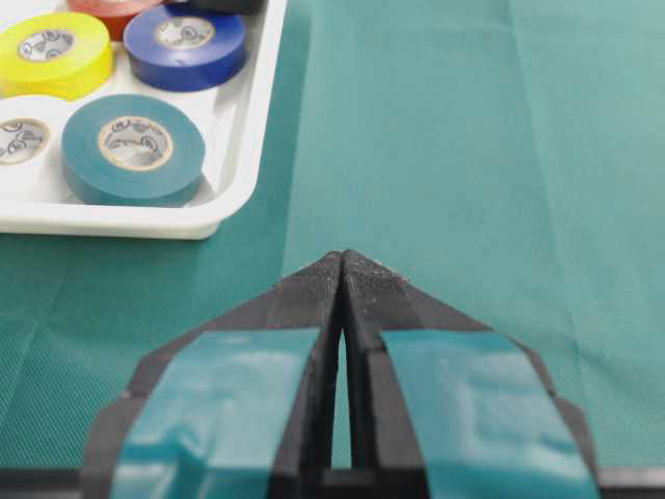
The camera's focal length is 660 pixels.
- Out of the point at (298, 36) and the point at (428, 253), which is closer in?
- The point at (428, 253).
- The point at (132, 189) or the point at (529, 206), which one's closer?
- The point at (132, 189).
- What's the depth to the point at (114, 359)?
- 30.4 cm.
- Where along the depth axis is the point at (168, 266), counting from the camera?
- 34.0 cm.
